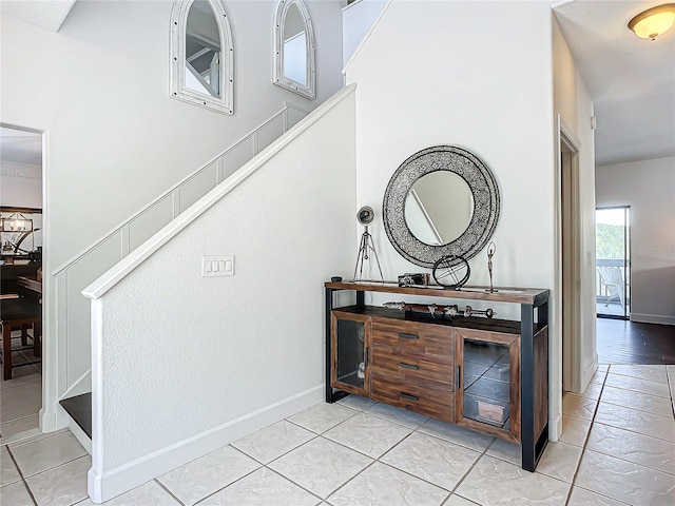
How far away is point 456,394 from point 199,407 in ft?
4.95

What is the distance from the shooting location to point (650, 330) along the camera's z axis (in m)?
5.57

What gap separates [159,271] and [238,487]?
3.86ft

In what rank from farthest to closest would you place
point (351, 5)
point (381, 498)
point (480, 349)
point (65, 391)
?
point (351, 5) → point (65, 391) → point (480, 349) → point (381, 498)

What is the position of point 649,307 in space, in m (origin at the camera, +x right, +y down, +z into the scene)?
(5.11, 0.89, 6.18)

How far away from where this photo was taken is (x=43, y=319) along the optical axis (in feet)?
8.69

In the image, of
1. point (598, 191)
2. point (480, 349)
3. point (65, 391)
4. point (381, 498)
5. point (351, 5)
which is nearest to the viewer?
point (381, 498)

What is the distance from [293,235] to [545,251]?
1685 mm

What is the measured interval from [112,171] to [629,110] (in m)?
5.06

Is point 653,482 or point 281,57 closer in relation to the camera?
point 653,482

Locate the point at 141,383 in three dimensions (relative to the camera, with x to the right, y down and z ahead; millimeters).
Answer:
(-1021, 680, 1967)

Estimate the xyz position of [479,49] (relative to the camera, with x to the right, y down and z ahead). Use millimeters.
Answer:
(991, -1426, 2633)

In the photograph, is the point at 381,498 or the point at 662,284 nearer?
the point at 381,498

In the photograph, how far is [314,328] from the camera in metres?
2.93

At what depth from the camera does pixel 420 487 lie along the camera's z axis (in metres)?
1.87

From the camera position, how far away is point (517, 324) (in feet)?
7.57

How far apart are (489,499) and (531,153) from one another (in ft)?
6.49

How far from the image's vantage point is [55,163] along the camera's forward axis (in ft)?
8.82

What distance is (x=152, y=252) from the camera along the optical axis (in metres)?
1.98

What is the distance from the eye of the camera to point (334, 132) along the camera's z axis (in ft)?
10.4

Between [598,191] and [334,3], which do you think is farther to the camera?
[598,191]

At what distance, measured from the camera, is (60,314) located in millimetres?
2717

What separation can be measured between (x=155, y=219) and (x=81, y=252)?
0.63 meters
